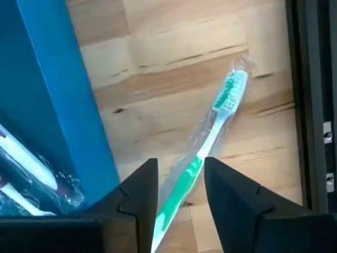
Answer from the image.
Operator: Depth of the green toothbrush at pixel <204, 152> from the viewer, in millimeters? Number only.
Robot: 165
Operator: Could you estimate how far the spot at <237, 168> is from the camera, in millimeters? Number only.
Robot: 169
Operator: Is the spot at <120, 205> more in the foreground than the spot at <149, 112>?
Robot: Yes.
